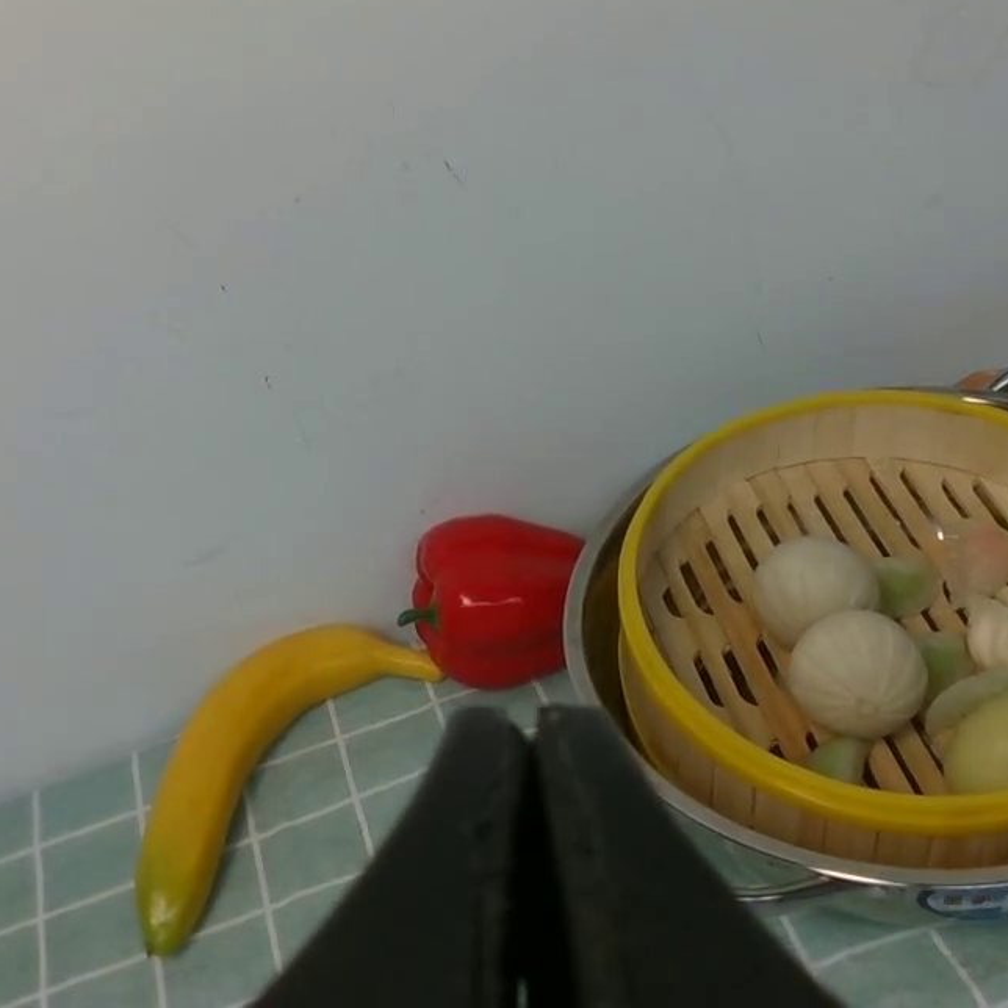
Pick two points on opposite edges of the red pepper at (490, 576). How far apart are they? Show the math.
True span ≈ 7.8 cm
Opposite edges: (475, 685), (500, 515)
Span in pixels = √((500 - 475)² + (685 - 515)²) = 172 px
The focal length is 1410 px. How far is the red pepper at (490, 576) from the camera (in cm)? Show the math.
Depth = focal length · true span / span in pixels = 1410 · 7.8 / 172 = 63.9 cm
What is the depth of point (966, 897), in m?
0.468
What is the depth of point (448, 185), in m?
0.578
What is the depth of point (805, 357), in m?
0.694
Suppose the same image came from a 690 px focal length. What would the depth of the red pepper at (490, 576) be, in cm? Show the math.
Depth = focal length · true span / span in pixels = 690 · 7.8 / 172 = 31.3 cm
